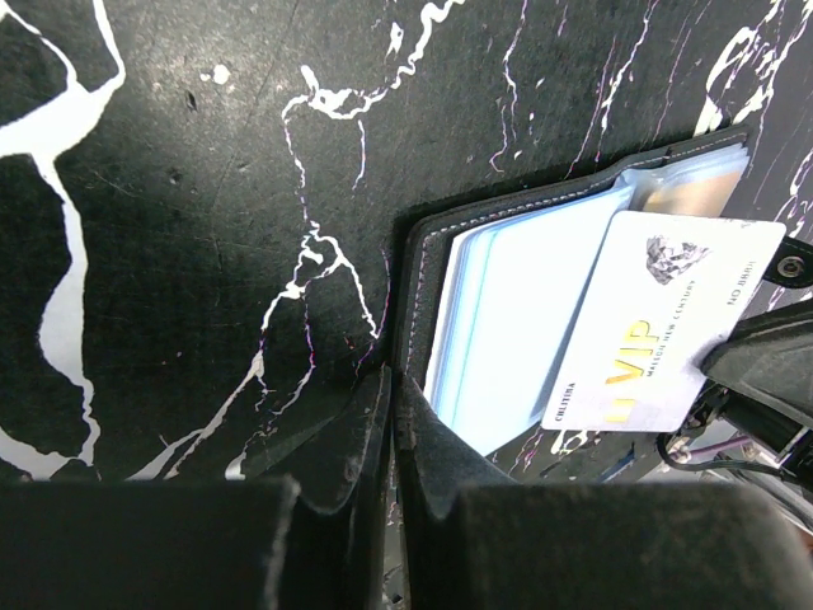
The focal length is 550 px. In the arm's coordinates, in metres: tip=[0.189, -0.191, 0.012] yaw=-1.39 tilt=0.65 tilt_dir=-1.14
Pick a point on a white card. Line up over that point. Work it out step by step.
White card: at (681, 263)
Spot straight below the gripper: (385, 372)
Error right in the picture ≈ 0.089 m
Error up in the picture ≈ 0.015 m
Picture right, in the arm's axes = (cos(yaw), sin(yaw)) = (cos(-1.39), sin(-1.39)) = (0.180, -0.984)
Picture up, in the arm's axes = (-sin(yaw), cos(yaw)) = (0.984, 0.180)
Move = error right × picture right + error up × picture up = 0.089 × (0.180, -0.984) + 0.015 × (0.984, 0.180) = (0.031, -0.085) m
Goal = tip + move = (0.189, -0.191) + (0.031, -0.085) = (0.220, -0.276) m
Distance to move = √(0.031² + (-0.085)²) = 0.090 m
Already lined up (within 0.02 m)? 0.090 ≥ 0.02, so no
